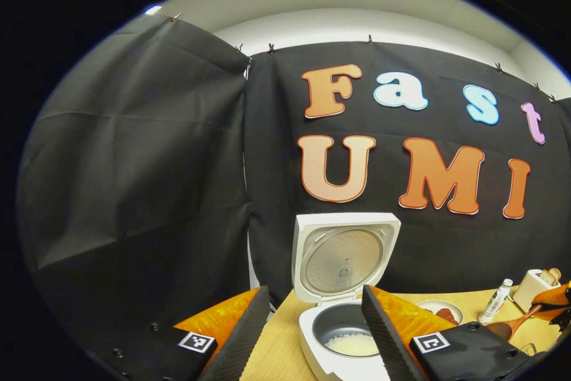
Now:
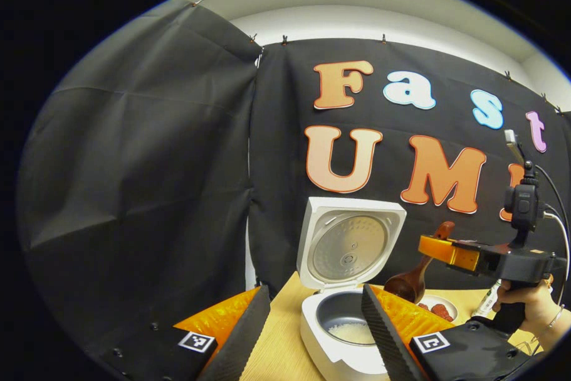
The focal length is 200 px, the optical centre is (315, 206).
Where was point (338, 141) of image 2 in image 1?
[331, 150]
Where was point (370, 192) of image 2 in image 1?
[368, 199]
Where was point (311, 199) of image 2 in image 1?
[298, 218]
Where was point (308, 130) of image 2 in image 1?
[301, 141]
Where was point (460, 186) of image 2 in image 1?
[459, 186]
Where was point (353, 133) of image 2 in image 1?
[346, 140]
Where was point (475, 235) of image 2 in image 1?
[478, 235]
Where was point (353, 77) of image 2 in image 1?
[342, 82]
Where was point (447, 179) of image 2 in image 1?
[445, 181]
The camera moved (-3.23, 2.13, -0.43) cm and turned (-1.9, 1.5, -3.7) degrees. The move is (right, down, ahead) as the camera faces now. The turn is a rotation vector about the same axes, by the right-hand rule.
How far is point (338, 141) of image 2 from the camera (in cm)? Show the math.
Match in image 1: (331, 150)
Lens distortion: too large to triangulate
Estimated depth ≈ 80.3 cm
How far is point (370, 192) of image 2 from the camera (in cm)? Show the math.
Match in image 1: (368, 199)
Lens distortion: small
Corrected for the turn = (368, 199) rotated by (1.9, -1.5, 3.7) degrees = (363, 196)
Shift in x = 363 − 370 = -7 px, too small to triangulate
Estimated depth ≈ 79.1 cm
